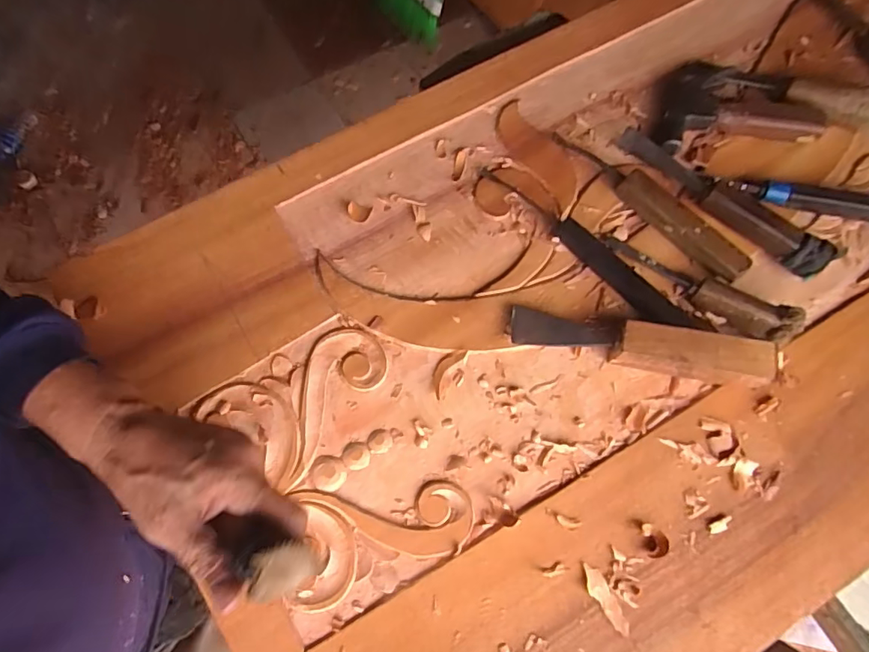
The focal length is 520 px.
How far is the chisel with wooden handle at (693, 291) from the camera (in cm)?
46.3
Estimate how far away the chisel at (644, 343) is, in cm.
44.7
